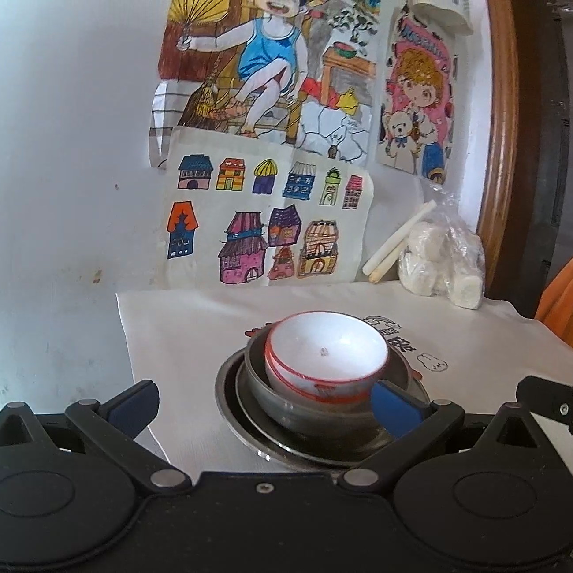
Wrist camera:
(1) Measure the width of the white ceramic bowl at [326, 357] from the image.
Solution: ~0.082 m
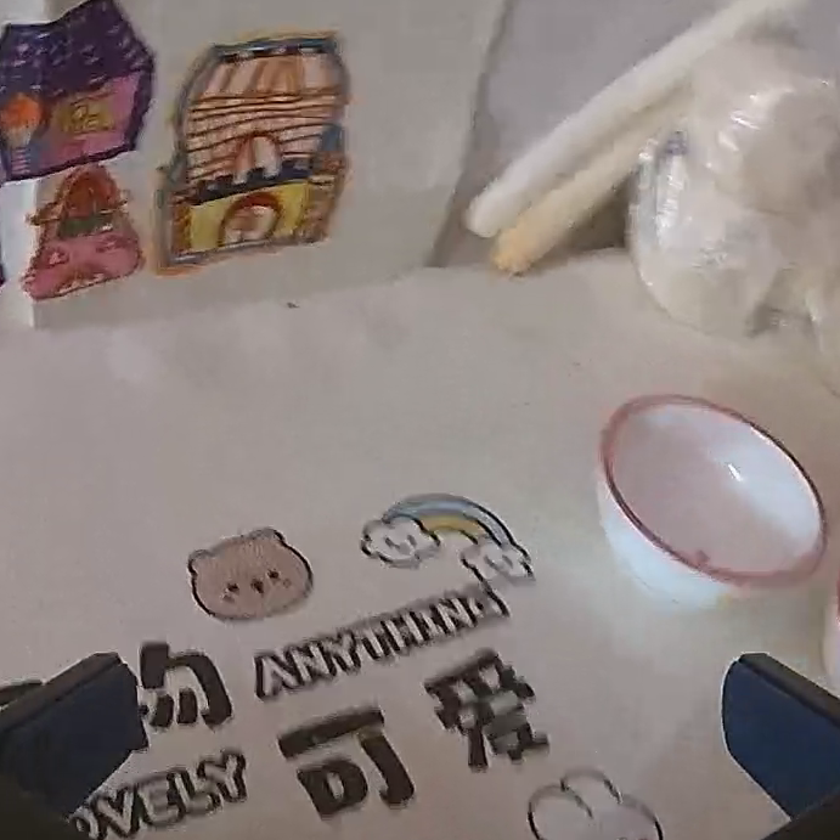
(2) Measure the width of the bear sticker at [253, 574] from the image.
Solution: ~0.038 m
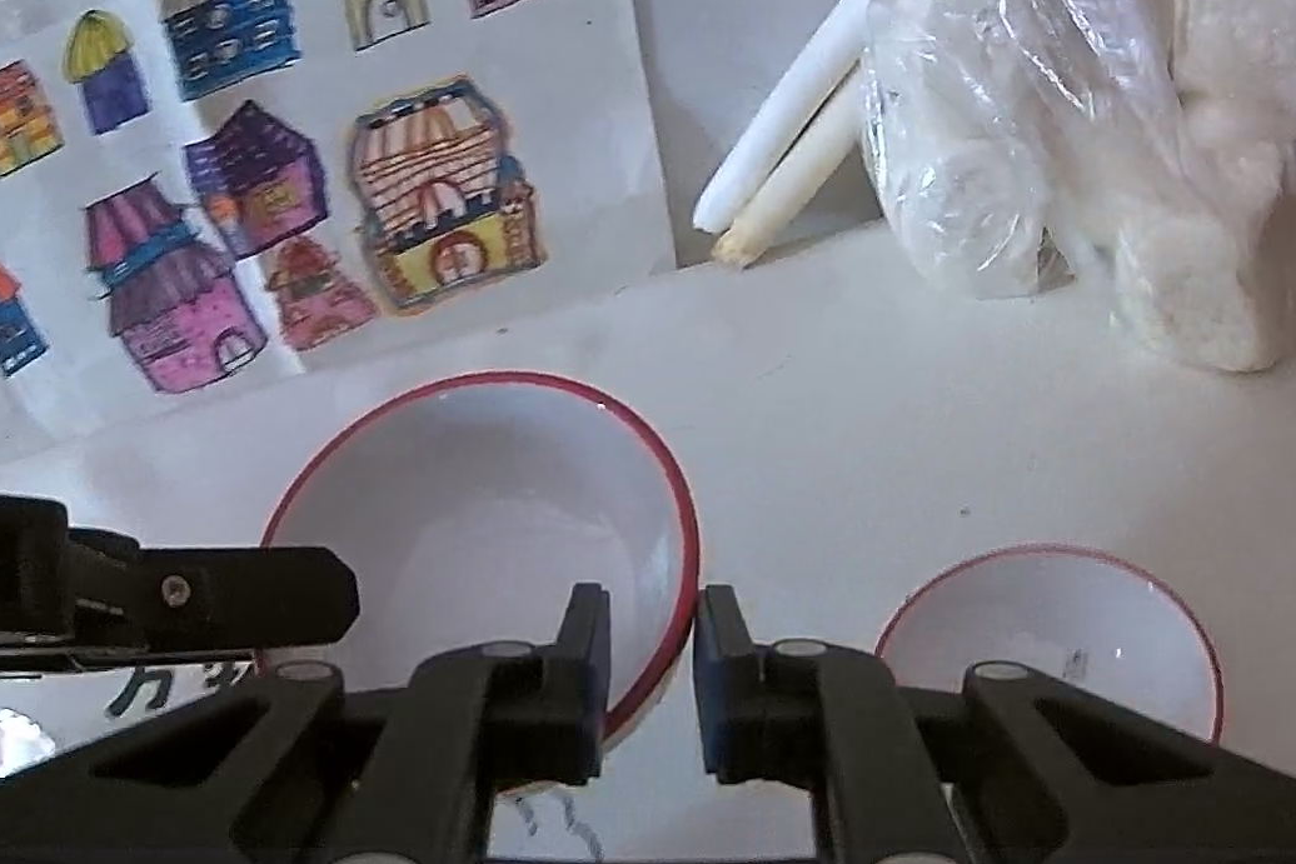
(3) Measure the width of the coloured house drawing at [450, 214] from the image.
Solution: ~0.073 m
